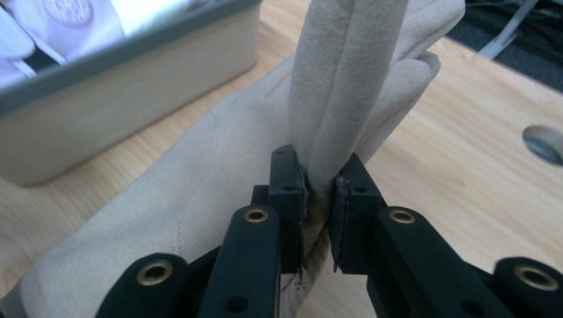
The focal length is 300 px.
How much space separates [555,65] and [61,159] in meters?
1.833

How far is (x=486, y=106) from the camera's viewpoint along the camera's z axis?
0.302 meters

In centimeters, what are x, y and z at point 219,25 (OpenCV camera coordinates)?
(-5.0, -10.8, 23.6)

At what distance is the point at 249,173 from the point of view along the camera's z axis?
102 mm

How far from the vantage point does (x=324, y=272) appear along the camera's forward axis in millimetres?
203

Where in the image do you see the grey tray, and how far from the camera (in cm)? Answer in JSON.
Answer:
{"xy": [117, 110], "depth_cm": 22.5}

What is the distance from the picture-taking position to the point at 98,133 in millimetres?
229

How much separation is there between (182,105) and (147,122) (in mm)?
35

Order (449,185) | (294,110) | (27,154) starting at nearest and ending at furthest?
1. (294,110)
2. (27,154)
3. (449,185)

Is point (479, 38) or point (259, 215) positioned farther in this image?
point (479, 38)

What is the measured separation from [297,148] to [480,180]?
0.754 feet

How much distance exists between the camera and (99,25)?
0.773 feet

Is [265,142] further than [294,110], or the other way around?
[265,142]

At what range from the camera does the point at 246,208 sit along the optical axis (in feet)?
0.238

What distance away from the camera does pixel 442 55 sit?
0.345m

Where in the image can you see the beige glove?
(199, 199)

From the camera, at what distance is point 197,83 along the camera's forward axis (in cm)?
26.8

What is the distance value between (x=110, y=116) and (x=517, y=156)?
0.350m

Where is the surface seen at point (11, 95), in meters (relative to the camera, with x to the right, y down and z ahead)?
(-0.152, -0.036, 0.166)

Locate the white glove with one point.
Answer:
(76,15)
